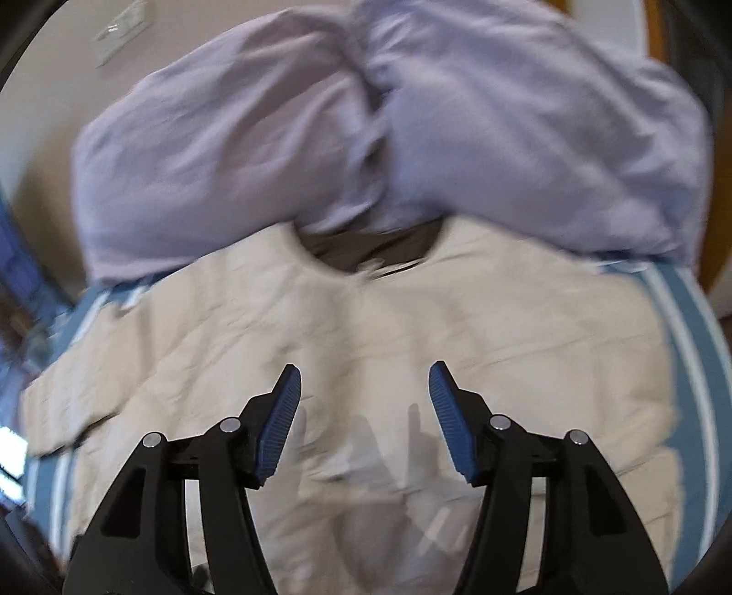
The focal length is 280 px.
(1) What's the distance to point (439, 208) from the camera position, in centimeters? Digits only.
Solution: 30.6
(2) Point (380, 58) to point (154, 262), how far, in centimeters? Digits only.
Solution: 42.0
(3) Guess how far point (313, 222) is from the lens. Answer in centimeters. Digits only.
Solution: 34.1
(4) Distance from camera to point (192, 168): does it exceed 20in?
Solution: no
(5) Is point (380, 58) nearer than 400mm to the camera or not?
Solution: yes
